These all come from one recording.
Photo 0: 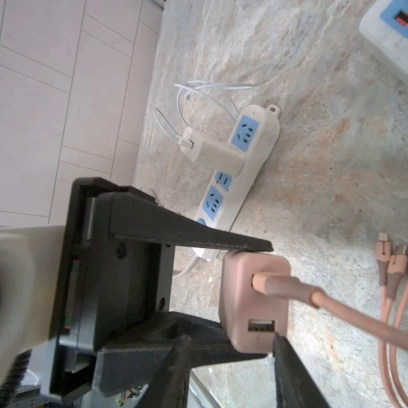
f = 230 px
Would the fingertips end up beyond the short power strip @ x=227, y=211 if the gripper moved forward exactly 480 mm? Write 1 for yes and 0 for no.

1

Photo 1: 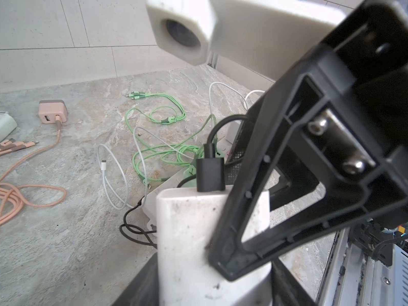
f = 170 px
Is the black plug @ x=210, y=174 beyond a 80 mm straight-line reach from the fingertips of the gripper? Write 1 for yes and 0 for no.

0

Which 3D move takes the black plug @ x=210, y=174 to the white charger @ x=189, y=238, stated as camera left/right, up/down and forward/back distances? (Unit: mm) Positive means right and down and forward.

-9, 26, -10

